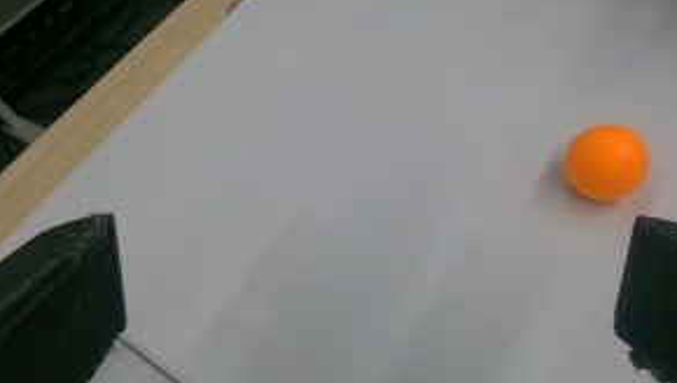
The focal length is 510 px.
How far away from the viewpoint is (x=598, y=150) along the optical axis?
26.1 centimetres

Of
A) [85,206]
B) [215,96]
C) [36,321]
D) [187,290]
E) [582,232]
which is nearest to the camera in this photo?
[36,321]

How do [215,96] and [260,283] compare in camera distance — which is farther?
[215,96]

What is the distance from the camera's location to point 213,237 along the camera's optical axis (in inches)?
12.68

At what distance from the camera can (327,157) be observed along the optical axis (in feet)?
1.125

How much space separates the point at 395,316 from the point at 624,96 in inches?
7.99

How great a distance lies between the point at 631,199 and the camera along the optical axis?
28.1 centimetres

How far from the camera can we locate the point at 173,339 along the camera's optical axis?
285mm

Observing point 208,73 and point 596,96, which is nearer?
point 596,96

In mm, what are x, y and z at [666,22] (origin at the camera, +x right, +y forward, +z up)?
(225, 353, 116)

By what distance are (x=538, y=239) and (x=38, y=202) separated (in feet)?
1.200

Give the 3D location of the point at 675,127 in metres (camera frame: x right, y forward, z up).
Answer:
(0.198, 0.302, 0.038)

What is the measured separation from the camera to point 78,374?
69 mm

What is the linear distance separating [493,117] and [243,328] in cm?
20.5

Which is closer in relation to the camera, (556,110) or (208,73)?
(556,110)

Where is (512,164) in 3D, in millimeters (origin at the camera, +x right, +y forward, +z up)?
(105, 310, 16)

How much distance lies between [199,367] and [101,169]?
188 millimetres

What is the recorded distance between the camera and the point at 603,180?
0.258 metres

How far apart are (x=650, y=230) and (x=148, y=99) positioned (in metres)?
0.405

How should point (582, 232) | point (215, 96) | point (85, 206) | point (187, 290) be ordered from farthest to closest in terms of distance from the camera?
point (215, 96) → point (85, 206) → point (187, 290) → point (582, 232)

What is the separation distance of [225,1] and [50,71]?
1.518 meters

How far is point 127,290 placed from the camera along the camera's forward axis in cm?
31.1

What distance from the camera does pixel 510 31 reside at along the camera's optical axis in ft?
1.244
